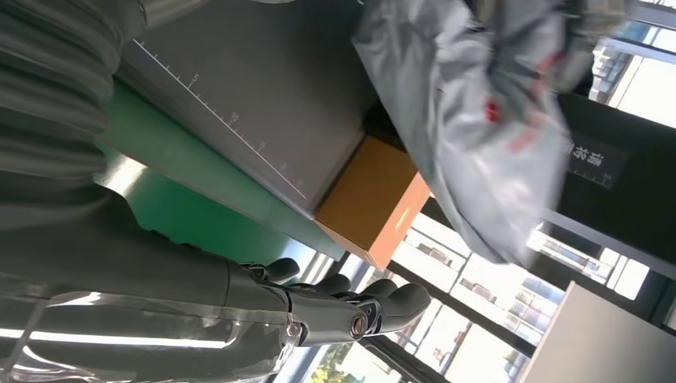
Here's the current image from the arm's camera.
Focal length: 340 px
the surface at x=672, y=182 depth value:
0.362m.
line length the surface at x=650, y=223 to the surface at x=397, y=175:
0.288m.
true distance the surface at x=383, y=125 to the surface at x=673, y=164:
0.322m.
the surface at x=383, y=125 range from camera:
0.475m.
the surface at x=650, y=223 observed depth:
0.358m.
the surface at x=672, y=182 to the surface at x=642, y=179 straight line:
0.025m.
